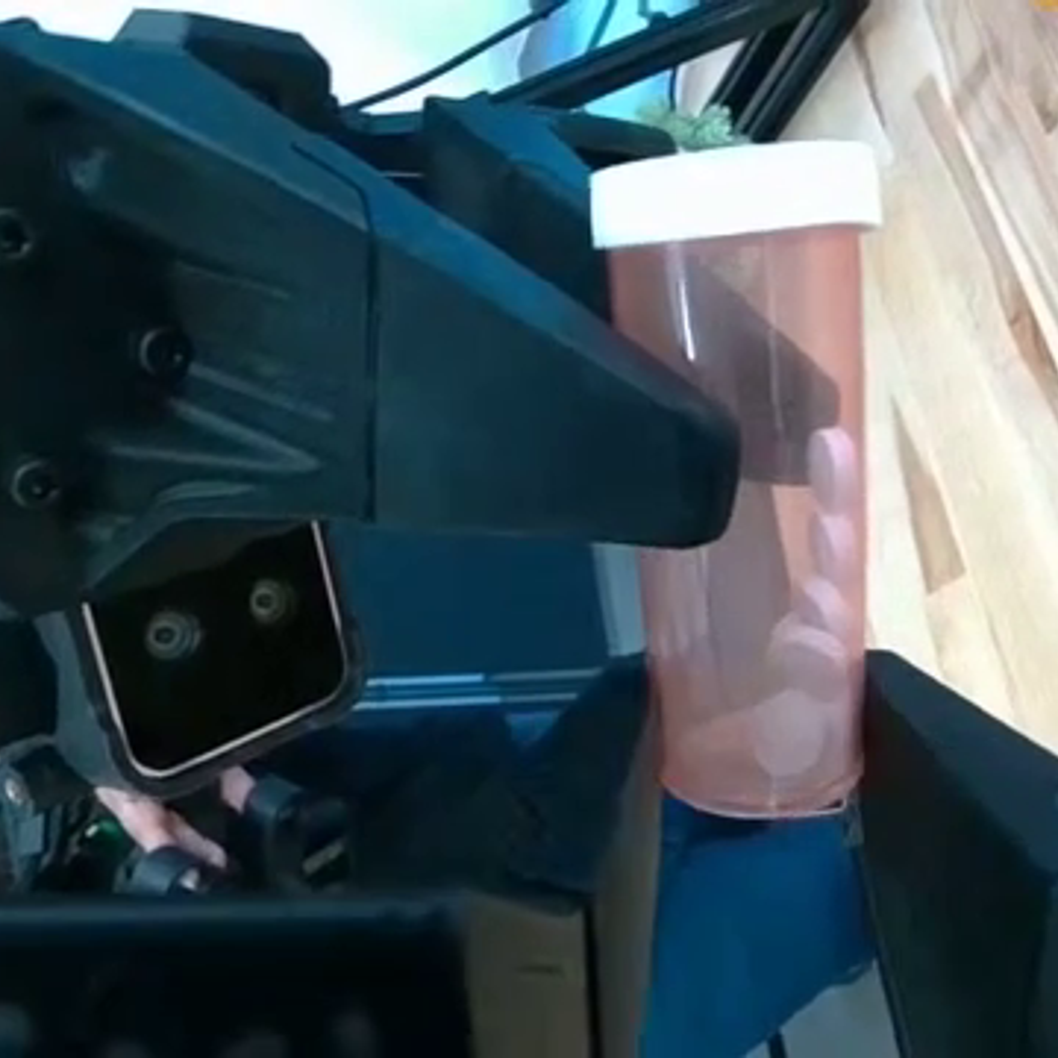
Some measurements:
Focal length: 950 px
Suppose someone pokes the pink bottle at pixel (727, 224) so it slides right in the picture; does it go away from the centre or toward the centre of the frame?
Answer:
Away from the centre.
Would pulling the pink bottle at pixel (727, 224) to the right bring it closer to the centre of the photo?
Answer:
No.
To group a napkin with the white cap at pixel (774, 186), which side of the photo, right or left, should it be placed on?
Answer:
Right.
